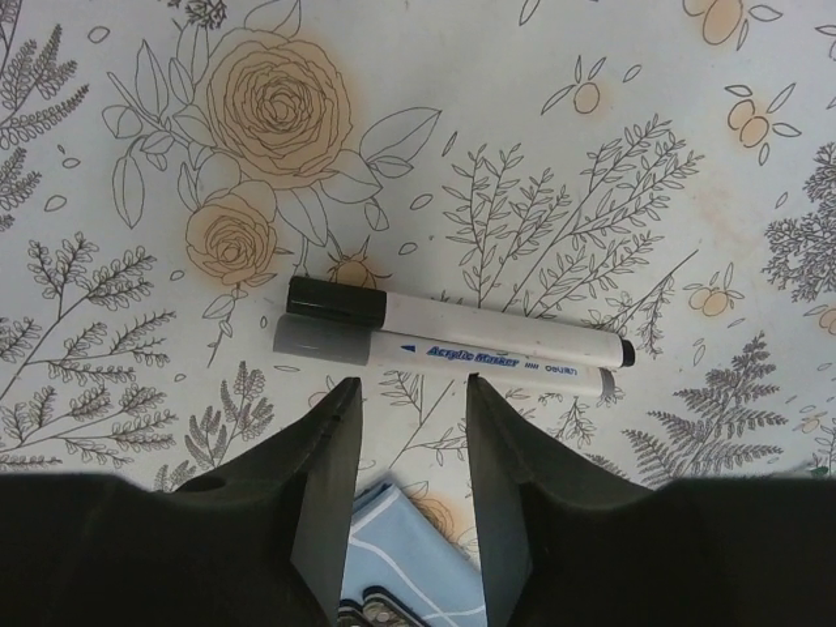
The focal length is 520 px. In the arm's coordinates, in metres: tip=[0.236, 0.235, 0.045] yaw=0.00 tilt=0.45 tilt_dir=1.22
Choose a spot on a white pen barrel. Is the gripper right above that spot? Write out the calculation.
White pen barrel: pixel (416, 316)
Going straight down, the gripper lands at: (404, 351)
Offset right in the picture ≈ 0.005 m
Offset up in the picture ≈ 0.011 m
Picture right, in the arm's axes = (cos(yaw), sin(yaw)) = (cos(0.00), sin(0.00)) = (1.000, 0.000)
Picture up, in the arm's axes = (-sin(yaw), cos(yaw)) = (0.000, 1.000)
Move = offset right × picture right + offset up × picture up = 0.005 × (1.000, 0.000) + 0.011 × (0.000, 1.000) = (0.005, 0.011) m
New position = tip + move = (0.236, 0.235) + (0.005, 0.011) = (0.241, 0.246) m
Length of the move = √(0.005² + 0.011²) = 0.012 m
Lined up (within 0.02 m)? 0.012 < 0.02, so yes
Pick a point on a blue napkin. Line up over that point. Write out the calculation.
Blue napkin: pixel (399, 554)
Going straight down, the gripper lands at: (404, 351)
Offset right in the picture ≈ -0.002 m
Offset up in the picture ≈ -0.103 m
Picture right, in the arm's axes = (cos(yaw), sin(yaw)) = (cos(0.00), sin(0.00)) = (1.000, 0.000)
Picture up, in the arm's axes = (-sin(yaw), cos(yaw)) = (0.000, 1.000)
Move = offset right × picture right + offset up × picture up = -0.002 × (1.000, 0.000) + (-0.103) × (0.000, 1.000) = (-0.002, -0.103) m
New position = tip + move = (0.236, 0.235) + (-0.002, -0.103) = (0.234, 0.132) m
Length of the move = √((-0.002)² + (-0.103)²) = 0.103 m
Lined up before the move (within 0.02 m)? 0.103 ≥ 0.02, so no
